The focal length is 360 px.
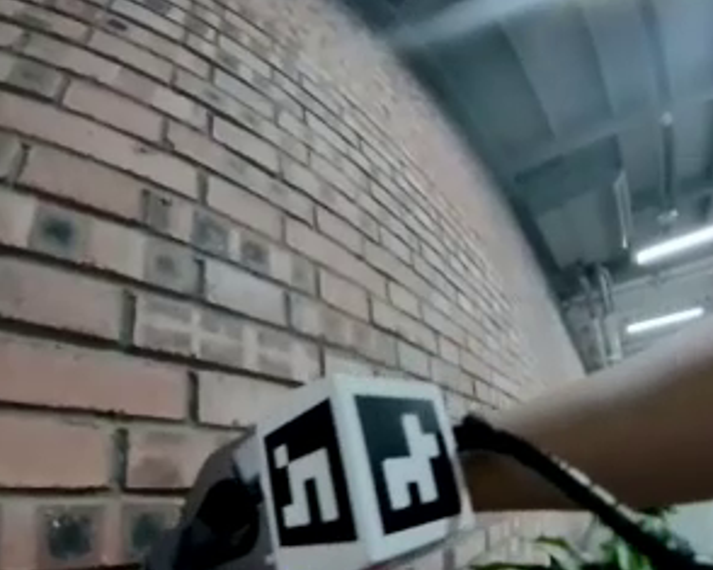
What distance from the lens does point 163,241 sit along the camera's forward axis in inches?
13.00

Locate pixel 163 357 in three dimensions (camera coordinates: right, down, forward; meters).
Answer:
(-0.163, 0.056, 0.281)

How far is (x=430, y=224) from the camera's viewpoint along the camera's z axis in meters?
1.001

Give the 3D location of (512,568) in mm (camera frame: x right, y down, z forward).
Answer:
(305, 460, 509)

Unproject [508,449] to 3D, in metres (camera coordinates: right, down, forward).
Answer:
(0.069, 0.067, 0.149)

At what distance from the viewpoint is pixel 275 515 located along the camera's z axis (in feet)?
0.420

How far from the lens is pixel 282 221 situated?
492mm

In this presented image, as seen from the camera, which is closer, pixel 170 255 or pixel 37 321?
pixel 37 321

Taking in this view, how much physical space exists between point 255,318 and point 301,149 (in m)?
0.346

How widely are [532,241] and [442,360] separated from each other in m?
2.816

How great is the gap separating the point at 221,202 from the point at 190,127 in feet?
0.365

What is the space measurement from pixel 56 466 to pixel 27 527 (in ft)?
0.158

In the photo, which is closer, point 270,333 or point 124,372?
point 124,372

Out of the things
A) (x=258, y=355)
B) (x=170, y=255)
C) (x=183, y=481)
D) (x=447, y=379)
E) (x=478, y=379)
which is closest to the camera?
(x=183, y=481)

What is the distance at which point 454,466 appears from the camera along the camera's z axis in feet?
0.463

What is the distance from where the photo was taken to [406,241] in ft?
2.666

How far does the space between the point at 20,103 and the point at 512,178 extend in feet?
9.861

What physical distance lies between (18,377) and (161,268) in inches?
6.41

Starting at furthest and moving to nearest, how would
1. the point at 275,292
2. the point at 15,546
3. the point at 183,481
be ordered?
the point at 275,292 → the point at 183,481 → the point at 15,546

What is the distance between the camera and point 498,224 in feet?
6.456

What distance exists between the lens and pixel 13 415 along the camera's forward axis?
16.5 centimetres

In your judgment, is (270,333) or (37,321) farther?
(270,333)

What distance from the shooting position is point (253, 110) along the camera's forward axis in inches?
21.85
